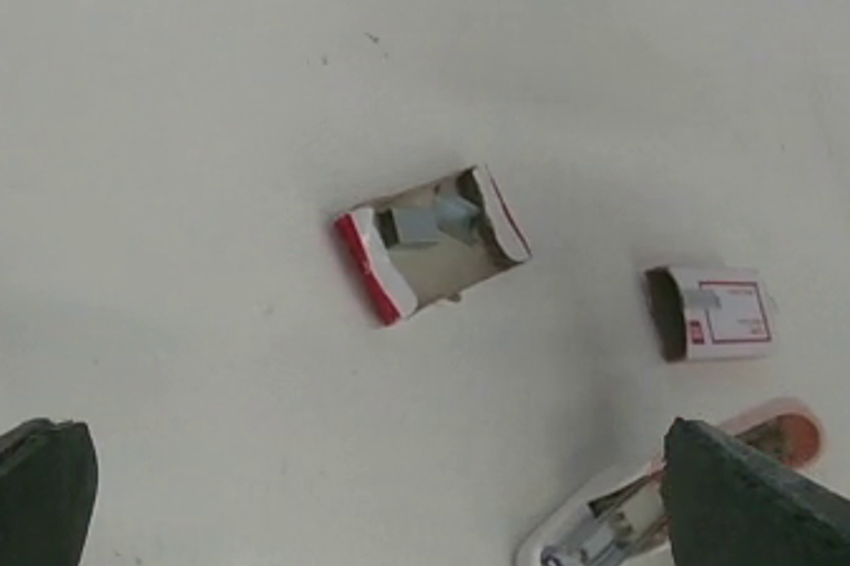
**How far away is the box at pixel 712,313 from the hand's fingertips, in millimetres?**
291 millimetres

